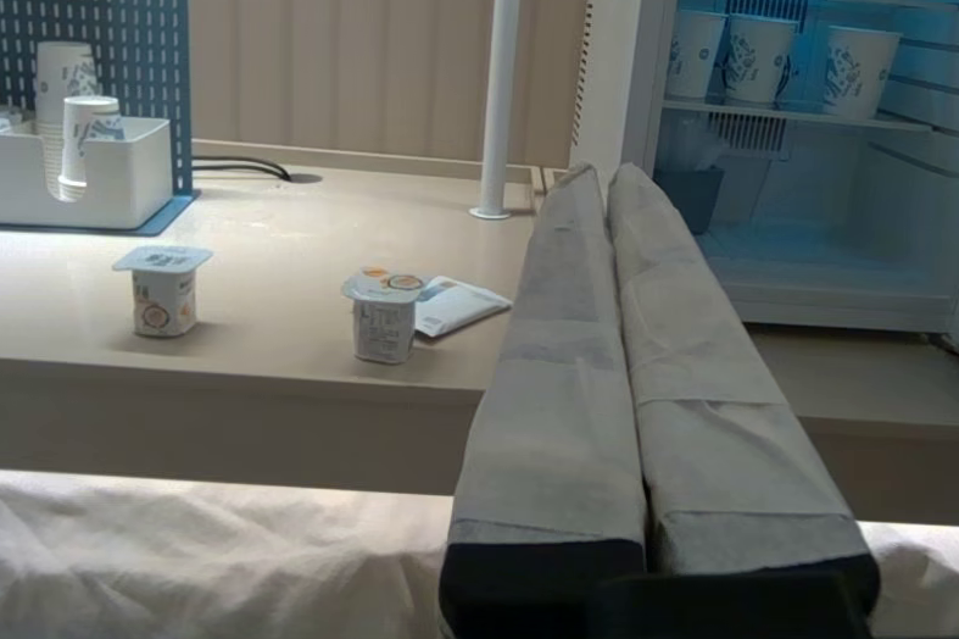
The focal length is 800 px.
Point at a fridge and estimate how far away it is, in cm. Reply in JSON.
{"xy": [943, 78], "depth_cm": 80.2}
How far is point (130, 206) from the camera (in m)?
0.872
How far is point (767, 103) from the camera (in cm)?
87.3
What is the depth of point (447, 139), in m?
1.270
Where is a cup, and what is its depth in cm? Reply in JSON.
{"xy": [862, 48], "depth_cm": 79.7}
